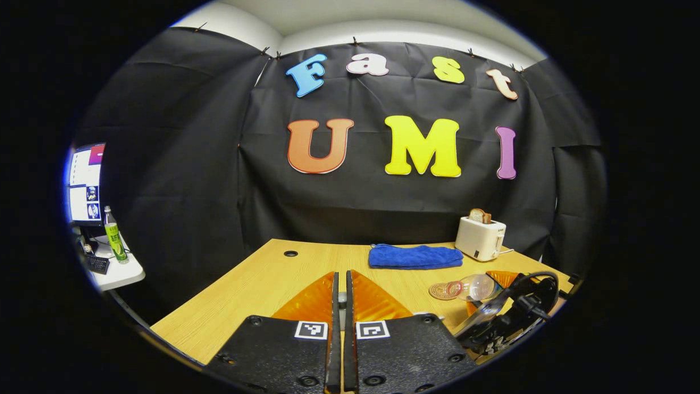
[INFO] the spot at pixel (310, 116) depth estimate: 76.2 centimetres
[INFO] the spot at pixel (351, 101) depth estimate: 74.9 centimetres
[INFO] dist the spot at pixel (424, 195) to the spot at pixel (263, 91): 99.4 centimetres
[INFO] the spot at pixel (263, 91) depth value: 73.3 centimetres
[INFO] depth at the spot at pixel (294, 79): 76.2 centimetres
